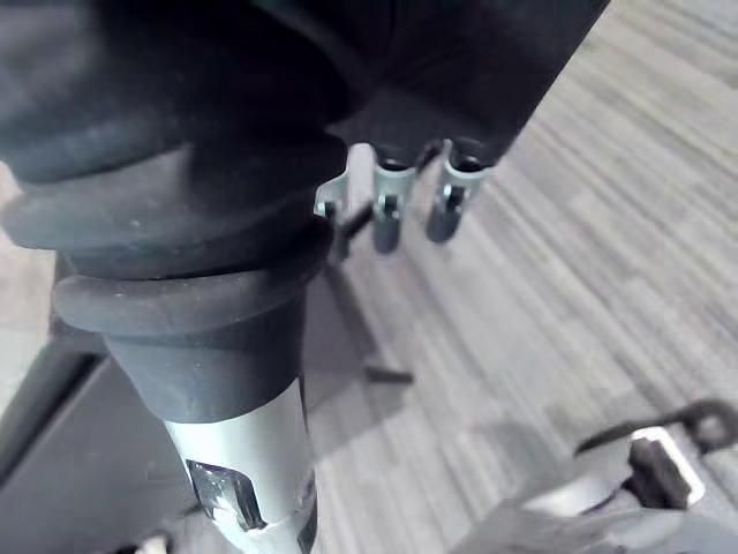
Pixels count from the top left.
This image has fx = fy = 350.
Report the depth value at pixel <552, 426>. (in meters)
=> The camera is 0.580 m from pixel <552, 426>.
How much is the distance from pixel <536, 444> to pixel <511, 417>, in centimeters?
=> roughly 5.6 cm
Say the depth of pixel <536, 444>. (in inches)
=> 23.0 in.
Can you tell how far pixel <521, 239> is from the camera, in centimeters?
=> Somewhere near 68.5 cm.
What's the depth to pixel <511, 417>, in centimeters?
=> The depth is 61.9 cm.
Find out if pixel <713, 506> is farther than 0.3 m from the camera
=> Yes.
